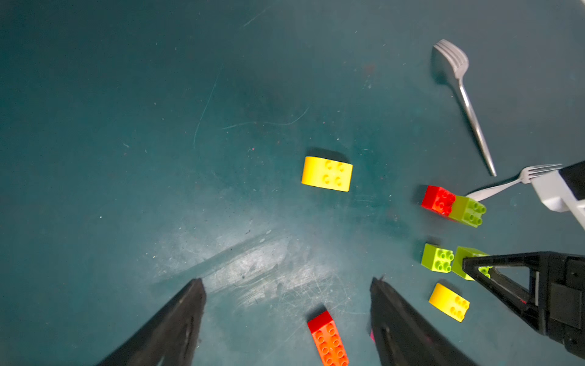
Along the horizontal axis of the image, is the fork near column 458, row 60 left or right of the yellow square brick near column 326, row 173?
right
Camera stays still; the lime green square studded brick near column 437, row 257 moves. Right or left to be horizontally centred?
left
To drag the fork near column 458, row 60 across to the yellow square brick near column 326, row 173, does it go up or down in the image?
down
